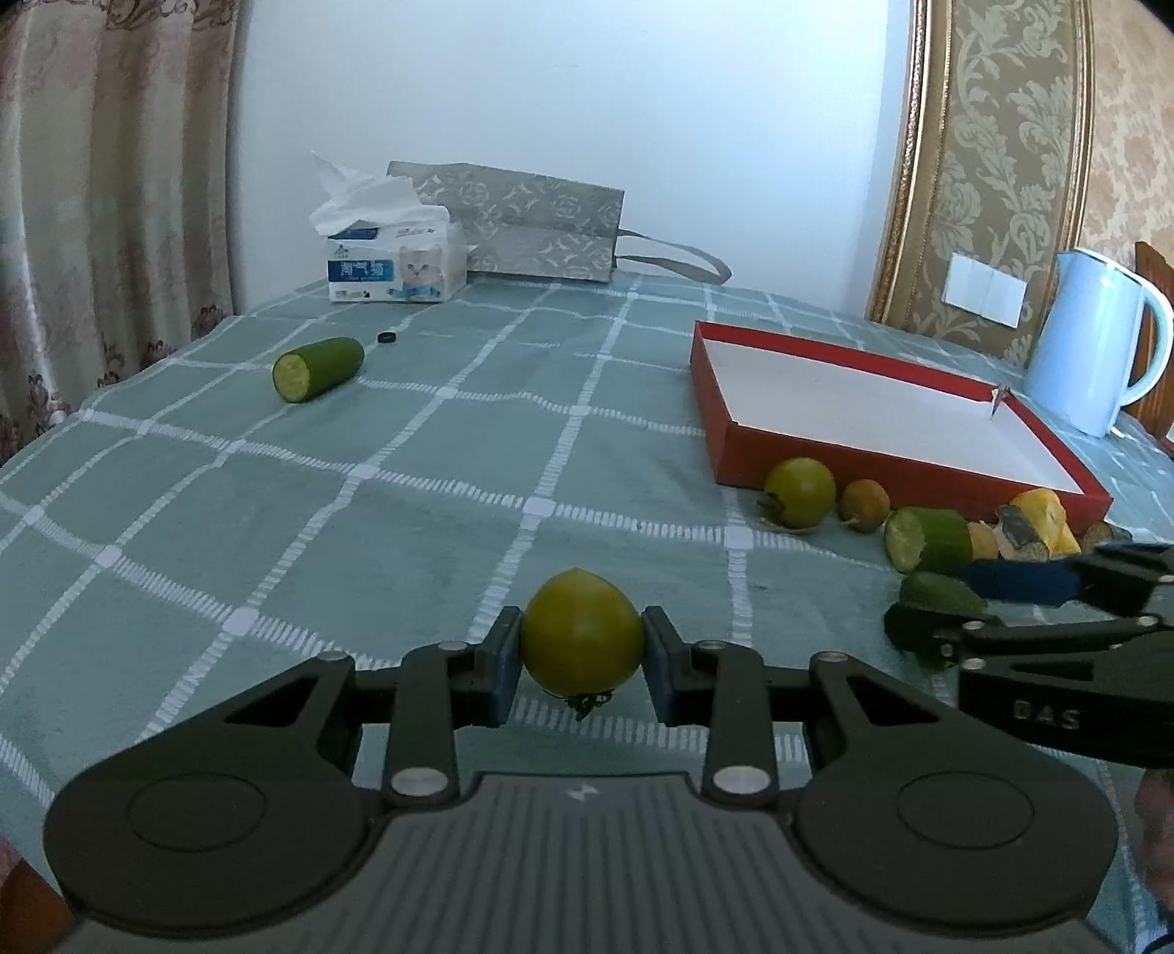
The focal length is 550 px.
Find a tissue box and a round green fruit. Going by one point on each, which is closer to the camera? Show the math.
Tissue box: at (397, 265), depth ≈ 48.6 cm
Round green fruit: at (584, 639), depth ≈ 13.0 cm
Compare the depths: 13.0 < 48.6
Answer: round green fruit
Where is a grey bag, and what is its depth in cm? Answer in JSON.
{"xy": [529, 224], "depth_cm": 58.8}
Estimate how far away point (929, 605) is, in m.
0.18
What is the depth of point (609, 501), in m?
0.26
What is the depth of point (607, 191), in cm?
56.1
